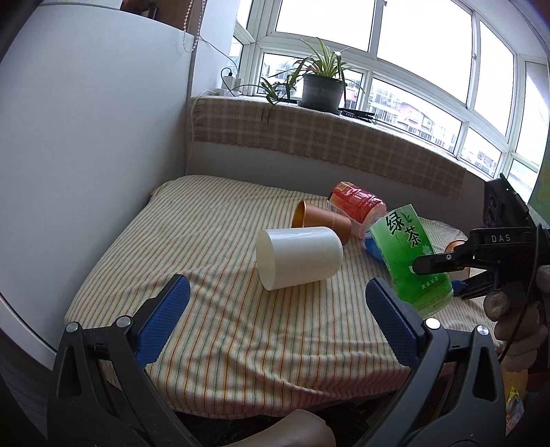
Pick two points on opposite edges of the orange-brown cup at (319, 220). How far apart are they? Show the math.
True span ≈ 10.0 cm
Edges: (294, 212), (351, 232)
Span in pixels = sqrt((351 - 294)^2 + (232 - 212)^2) = 60 px
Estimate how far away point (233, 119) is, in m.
0.526
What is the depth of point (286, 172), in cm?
59.1
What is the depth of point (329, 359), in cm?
17.7
